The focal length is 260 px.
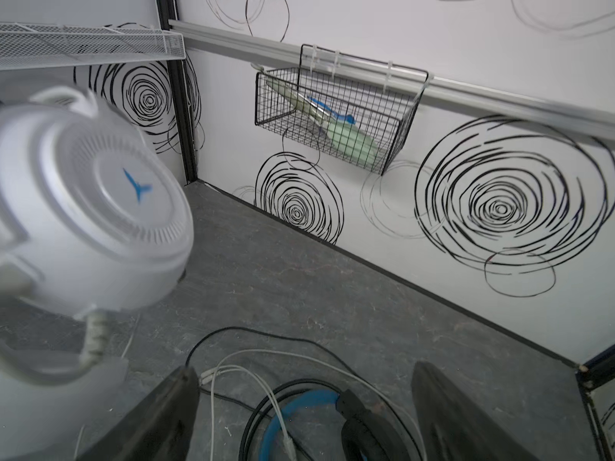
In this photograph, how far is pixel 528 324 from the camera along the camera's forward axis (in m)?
0.59

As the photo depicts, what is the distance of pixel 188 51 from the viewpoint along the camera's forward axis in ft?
2.43

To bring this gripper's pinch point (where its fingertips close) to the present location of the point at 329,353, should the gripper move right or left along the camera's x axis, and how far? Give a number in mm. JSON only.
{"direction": "right", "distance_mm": 44}

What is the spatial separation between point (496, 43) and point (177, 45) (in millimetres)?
692

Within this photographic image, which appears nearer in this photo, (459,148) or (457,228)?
(459,148)

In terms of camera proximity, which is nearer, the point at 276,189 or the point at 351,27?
the point at 351,27

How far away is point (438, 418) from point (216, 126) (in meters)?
0.89

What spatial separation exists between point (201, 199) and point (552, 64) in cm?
84.4

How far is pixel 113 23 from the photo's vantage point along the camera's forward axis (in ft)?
1.95

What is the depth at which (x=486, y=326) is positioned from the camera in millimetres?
598

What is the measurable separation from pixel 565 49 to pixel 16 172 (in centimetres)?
60.9

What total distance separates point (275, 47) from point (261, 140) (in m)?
0.24

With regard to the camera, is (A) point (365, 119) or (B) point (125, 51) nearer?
(A) point (365, 119)

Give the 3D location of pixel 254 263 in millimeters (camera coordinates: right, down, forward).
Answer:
(-134, 78, 646)

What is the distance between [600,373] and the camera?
1.774ft

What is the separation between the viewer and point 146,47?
609 mm

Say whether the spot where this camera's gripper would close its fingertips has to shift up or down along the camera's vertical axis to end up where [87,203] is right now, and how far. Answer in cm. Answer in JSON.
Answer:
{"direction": "up", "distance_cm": 5.9}

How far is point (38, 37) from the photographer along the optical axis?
1.534ft

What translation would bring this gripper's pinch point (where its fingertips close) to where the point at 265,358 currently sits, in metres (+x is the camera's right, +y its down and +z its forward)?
(-0.075, 0.171, 0.381)

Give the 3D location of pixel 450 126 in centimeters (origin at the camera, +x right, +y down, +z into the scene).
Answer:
(27.8, -19.0, 50.5)

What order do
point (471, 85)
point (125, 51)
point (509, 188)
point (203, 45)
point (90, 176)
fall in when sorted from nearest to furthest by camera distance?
point (90, 176) → point (471, 85) → point (509, 188) → point (125, 51) → point (203, 45)

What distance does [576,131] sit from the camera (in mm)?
397

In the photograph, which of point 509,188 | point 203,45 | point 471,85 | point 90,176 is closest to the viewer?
point 90,176

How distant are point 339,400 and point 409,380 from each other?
16.5cm

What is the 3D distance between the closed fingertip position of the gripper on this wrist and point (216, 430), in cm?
39.6

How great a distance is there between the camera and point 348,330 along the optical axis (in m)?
0.54

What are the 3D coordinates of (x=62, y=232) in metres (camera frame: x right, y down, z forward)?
(-0.085, 0.001, 0.088)
